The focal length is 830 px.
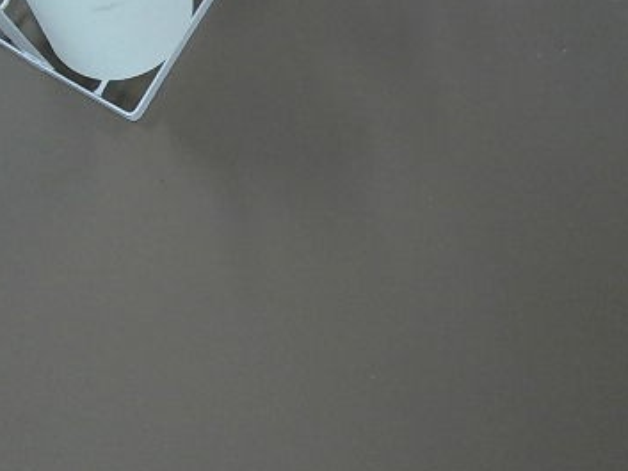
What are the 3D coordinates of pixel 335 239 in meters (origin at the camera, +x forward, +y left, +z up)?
(0.478, -0.012, -0.002)

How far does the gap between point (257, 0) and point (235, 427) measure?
0.249m

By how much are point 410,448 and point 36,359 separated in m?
0.213

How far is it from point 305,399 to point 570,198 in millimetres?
189

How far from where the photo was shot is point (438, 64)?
0.491 metres

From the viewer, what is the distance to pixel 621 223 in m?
0.486

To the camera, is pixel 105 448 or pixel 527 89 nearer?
pixel 105 448

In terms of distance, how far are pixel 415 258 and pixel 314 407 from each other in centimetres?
10.1

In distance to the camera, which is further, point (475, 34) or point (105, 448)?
point (475, 34)

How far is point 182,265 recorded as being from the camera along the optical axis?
0.472 meters

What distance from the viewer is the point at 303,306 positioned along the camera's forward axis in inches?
18.63

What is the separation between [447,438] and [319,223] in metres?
0.136

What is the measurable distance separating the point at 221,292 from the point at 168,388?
0.061 m

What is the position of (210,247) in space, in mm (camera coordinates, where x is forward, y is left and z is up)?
(474, 59, -7)

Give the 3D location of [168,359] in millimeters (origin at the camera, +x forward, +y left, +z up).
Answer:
(467, 82, -70)

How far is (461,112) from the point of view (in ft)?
1.603

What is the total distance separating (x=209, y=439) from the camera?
1.521 feet

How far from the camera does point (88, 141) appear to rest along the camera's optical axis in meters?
0.477

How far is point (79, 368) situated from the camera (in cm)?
46.4

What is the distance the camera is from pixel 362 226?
479 millimetres
